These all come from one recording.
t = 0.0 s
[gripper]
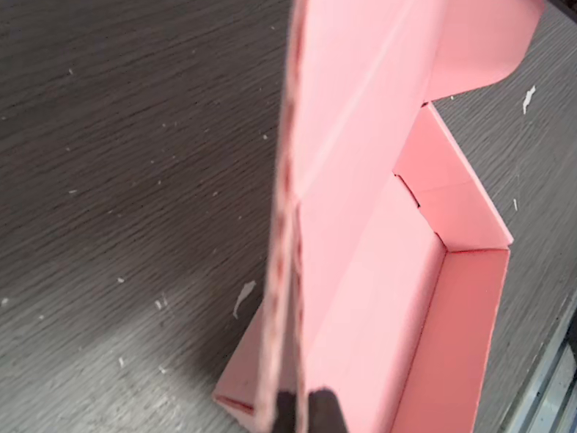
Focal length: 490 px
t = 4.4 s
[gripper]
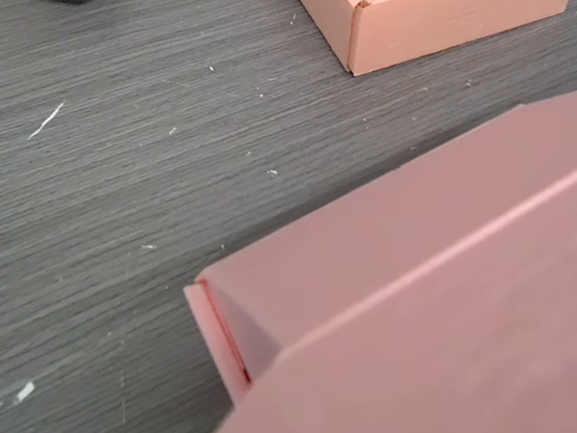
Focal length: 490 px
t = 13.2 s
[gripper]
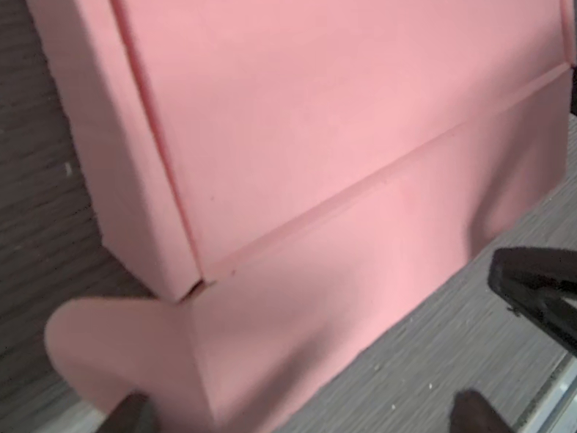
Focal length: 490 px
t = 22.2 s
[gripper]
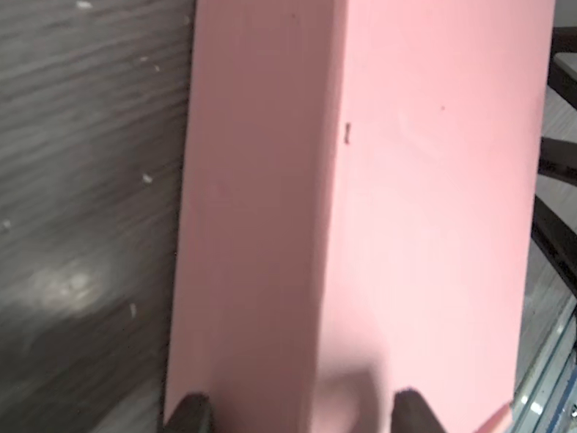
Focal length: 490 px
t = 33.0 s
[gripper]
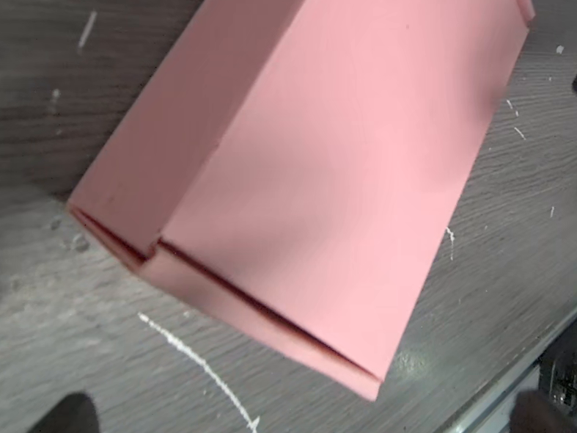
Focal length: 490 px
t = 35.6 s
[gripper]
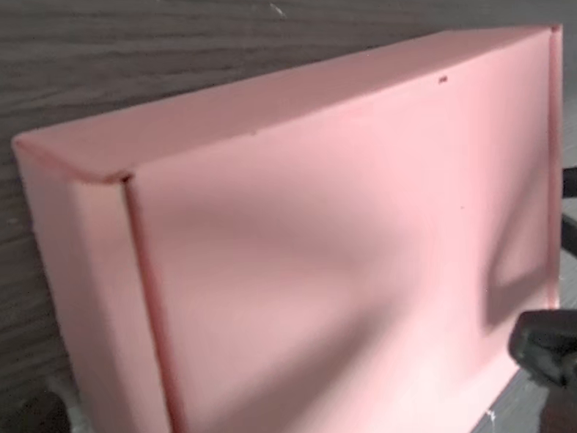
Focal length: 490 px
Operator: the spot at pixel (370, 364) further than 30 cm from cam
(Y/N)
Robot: N
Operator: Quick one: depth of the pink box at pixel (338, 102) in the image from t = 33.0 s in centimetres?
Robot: 12.4
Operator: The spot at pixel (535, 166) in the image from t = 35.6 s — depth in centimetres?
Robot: 15.4
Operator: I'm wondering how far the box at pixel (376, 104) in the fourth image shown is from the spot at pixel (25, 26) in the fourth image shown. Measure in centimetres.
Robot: 6.2
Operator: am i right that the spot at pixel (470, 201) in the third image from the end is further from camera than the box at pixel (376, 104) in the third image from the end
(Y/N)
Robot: Y
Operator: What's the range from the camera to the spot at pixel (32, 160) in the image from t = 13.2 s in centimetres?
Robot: 10.7
